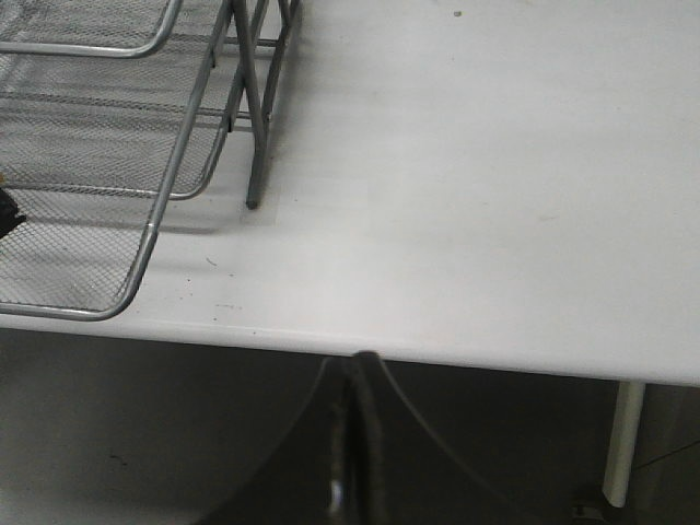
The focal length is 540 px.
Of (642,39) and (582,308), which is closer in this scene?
(582,308)

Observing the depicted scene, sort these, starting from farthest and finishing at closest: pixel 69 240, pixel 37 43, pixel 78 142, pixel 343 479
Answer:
pixel 78 142, pixel 69 240, pixel 37 43, pixel 343 479

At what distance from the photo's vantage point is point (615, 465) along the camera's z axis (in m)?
0.891

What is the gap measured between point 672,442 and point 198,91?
83.8cm

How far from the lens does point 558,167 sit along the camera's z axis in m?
0.468

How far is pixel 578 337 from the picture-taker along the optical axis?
0.387 metres

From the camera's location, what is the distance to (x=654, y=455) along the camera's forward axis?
2.760ft

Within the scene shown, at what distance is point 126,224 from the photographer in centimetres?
44.5

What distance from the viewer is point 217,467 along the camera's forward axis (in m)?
1.042

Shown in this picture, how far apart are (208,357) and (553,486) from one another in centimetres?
67.9

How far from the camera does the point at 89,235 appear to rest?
440mm

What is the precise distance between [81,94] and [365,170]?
28.2 centimetres

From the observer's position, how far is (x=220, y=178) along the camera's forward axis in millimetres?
468

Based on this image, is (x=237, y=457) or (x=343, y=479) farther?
(x=237, y=457)

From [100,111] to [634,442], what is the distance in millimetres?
879

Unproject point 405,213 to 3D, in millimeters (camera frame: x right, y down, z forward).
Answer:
(49, -30, 446)

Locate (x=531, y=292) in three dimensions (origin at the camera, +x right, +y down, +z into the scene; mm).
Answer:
(138, 32, 406)

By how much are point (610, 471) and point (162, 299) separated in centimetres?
84.5

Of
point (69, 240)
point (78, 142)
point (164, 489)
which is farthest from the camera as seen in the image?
point (164, 489)

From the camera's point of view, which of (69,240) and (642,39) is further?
(642,39)

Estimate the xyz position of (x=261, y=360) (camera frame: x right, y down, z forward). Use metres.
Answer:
(-0.163, 0.213, 1.039)

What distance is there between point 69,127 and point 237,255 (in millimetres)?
212

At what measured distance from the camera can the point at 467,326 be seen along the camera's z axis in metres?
0.393
